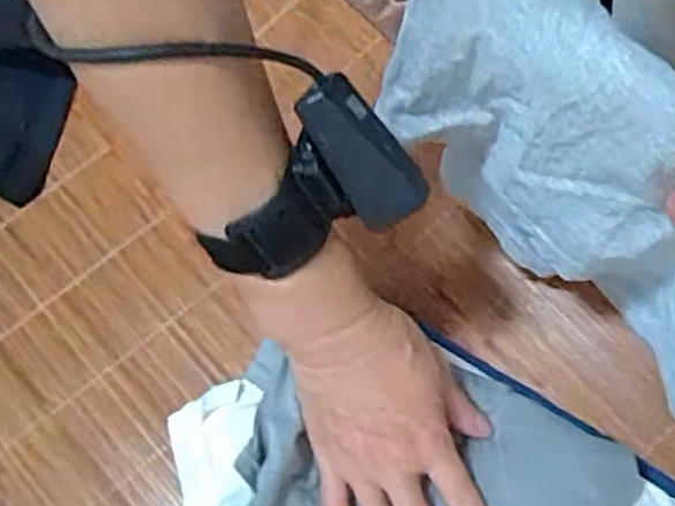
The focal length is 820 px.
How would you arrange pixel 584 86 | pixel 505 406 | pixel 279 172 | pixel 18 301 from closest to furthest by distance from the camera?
pixel 584 86 → pixel 279 172 → pixel 505 406 → pixel 18 301

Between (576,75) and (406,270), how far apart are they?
249mm

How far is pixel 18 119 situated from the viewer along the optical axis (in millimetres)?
642

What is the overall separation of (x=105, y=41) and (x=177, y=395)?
10.94 inches

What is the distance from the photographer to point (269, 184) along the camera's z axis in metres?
0.379

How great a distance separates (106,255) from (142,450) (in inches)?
5.61

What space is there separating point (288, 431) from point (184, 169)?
0.165 m

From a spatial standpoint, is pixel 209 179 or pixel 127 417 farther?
pixel 127 417

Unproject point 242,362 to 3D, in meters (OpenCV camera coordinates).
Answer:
(-0.062, 0.074, 0.558)

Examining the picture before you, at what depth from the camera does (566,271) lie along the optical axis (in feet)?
1.492

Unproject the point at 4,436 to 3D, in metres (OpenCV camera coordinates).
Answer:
(-0.212, 0.120, 0.553)

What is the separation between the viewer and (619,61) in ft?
1.084

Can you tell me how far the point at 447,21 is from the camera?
0.360 metres

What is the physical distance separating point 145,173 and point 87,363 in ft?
0.470

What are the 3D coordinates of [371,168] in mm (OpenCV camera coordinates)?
(17, -38, 385)

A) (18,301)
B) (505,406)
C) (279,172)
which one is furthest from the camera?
(18,301)

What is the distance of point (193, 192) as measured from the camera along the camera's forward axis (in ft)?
1.220

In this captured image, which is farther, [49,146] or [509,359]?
[49,146]

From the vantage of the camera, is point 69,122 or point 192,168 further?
point 69,122

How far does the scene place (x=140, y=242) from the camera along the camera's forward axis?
1.991ft

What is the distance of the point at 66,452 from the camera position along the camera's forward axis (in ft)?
1.791

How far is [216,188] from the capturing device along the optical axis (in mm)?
372

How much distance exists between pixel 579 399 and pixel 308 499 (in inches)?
7.30
